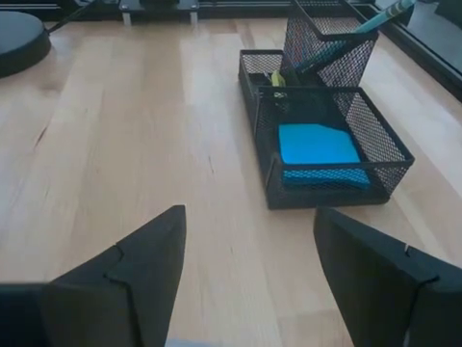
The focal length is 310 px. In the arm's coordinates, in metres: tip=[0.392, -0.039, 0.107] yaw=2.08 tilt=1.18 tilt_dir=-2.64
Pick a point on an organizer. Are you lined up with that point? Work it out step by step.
Organizer: pixel (326, 145)
Spot straight below the gripper: (235, 344)
Error right in the picture ≈ 0.093 m
Error up in the picture ≈ 0.176 m
Picture right, in the arm's axes = (cos(yaw), sin(yaw)) = (cos(2.08), sin(2.08)) = (-0.487, 0.873)
Picture up, in the arm's axes = (-sin(yaw), cos(yaw)) = (-0.873, -0.487)
Move = error right × picture right + error up × picture up = 0.093 × (-0.487, 0.873) + 0.176 × (-0.873, -0.487) = (-0.199, -0.005) m
New position = tip + move = (0.392, -0.039) + (-0.199, -0.005) = (0.193, -0.044) m
Distance to move = √((-0.199)² + (-0.005)²) = 0.199 m
Lined up (within 0.02 m)? 0.199 ≥ 0.02, so no
